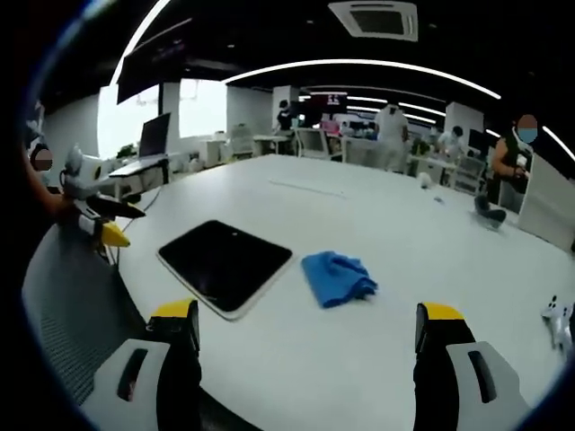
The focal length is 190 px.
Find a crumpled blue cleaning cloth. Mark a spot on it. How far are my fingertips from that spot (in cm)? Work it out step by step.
Where the fingertips would meet: at (315, 297), depth ≈ 12.8 cm
Crumpled blue cleaning cloth: at (337, 277), depth ≈ 25.3 cm
Forward = object depth - fingertip depth = 25.3 - 12.8 = 12.5 cm
Right of the fingertips ≈ 4.1 cm
Down from the fingertips ≈ 2.5 cm
Total distance = √(forward² + right² + down²) = √(12.5² + 4.1² + 2.5²) = 13.4 cm
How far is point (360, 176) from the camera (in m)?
0.883
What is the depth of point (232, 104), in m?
4.798
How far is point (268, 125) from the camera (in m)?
6.272
